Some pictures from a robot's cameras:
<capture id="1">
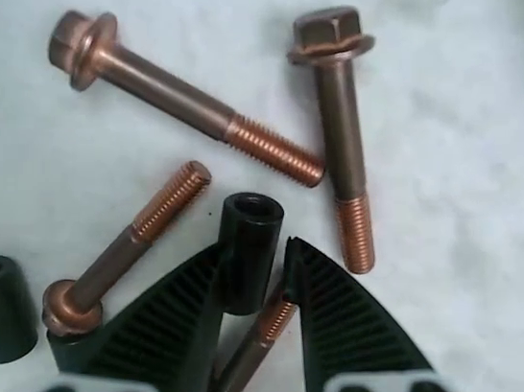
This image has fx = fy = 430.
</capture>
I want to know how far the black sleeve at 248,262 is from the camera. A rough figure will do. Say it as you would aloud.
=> One hundred twenty-three millimetres.
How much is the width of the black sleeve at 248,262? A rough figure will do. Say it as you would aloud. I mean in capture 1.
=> Fourteen millimetres.
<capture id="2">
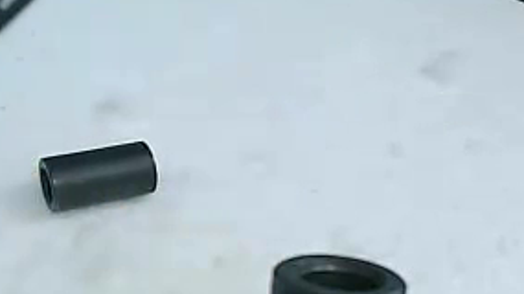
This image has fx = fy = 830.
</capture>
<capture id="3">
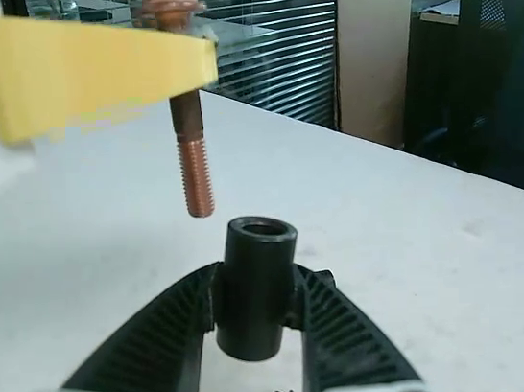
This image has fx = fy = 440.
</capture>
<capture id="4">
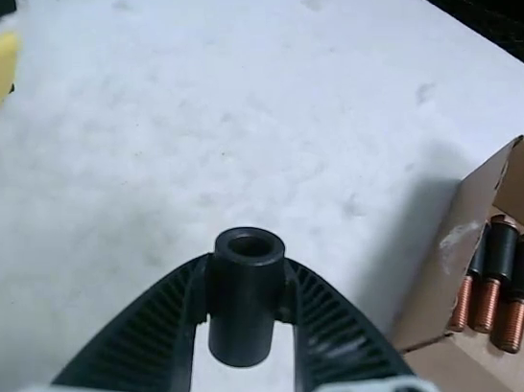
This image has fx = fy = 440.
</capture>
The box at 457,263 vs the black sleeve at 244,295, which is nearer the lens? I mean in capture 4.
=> The black sleeve.
